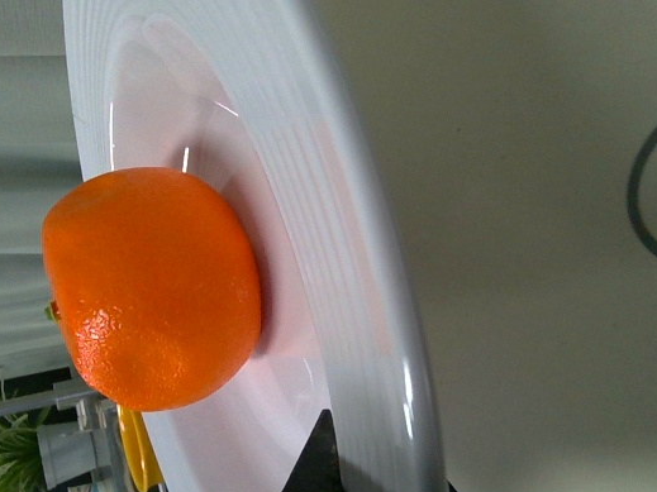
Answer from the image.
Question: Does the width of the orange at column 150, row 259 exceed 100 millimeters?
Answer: No

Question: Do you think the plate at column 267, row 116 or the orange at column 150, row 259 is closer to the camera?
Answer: The plate

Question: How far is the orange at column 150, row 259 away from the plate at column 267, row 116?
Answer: 7.5 centimeters

